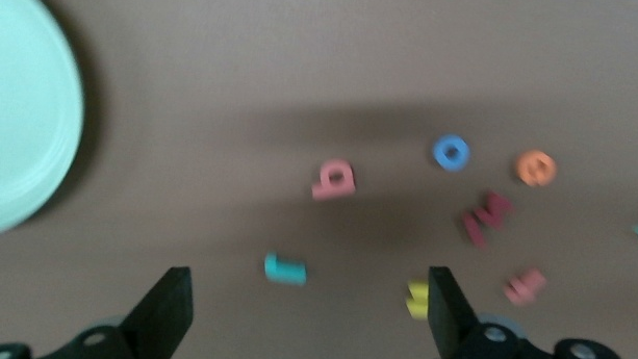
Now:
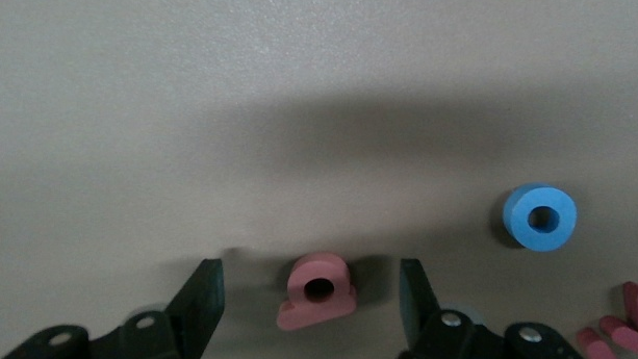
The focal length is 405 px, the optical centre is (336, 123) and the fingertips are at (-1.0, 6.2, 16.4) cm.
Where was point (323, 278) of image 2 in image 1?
[338, 170]
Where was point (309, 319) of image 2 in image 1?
[331, 195]
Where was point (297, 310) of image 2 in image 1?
[324, 189]
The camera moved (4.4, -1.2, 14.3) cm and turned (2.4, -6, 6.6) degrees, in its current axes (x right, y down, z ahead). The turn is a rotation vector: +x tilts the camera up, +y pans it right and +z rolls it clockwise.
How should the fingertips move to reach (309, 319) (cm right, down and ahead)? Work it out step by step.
Same point in image 1: (331, 195)
Lens distortion: small
Corrected for the turn = (331, 195) rotated by (-2.4, 6, -6.6) degrees = (383, 211)
Disparity in y = 211 - 319 = -108 px
Pixels from centre = 211 - 123 = 88 px
Depth = (focal length × move down - pixels from centre × move ahead) / disparity = (405 × (-1.2) - 88 × 14.3) / (-108) = (-486 - 1258.4) / (-108) = -1744.4 / (-108) = 16.2 cm
Right of the camera = (x - centre x) × depth / focal length = (309 - 336) × 16.2 / 405 = -1.1 cm
Down from the camera = (y - centre y) × depth / focal length = (319 - 123) × 16.2 / 405 = 7.8 cm
Offset = (right, down, depth) - fingertips = (-1.1, 7.8, 16.2) - (-1.0, 6.2, 16.4) = (-0.1, 1.6, -0.2) cm
Is that point where the fingertips would close? maybe
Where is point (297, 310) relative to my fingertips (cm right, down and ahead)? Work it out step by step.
Same point in image 1: (324, 189)
Lens distortion: small
Corrected for the turn = (324, 189) rotated by (-2.4, 6, -6.6) degrees = (375, 205)
Disparity in y = 205 - 310 = -105 px
Pixels from centre = 205 - 123 = 82 px
Depth = (focal length × move down - pixels from centre × move ahead) / disparity = (405 × (-1.2) - 82 × 14.3) / (-105) = (-486 - 1172.6) / (-105) = -1658.6 / (-105) = 15.8 cm
Right of the camera = (x - centre x) × depth / focal length = (297 - 336) × 15.8 / 405 = -1.5 cm
Down from the camera = (y - centre y) × depth / focal length = (310 - 123) × 15.8 / 405 = 7.3 cm
Offset = (right, down, depth) - fingertips = (-1.5, 7.3, 15.8) - (-1.0, 6.2, 16.4) = (-0.5, 1.1, -0.6) cm
Is that point where the fingertips would close? maybe
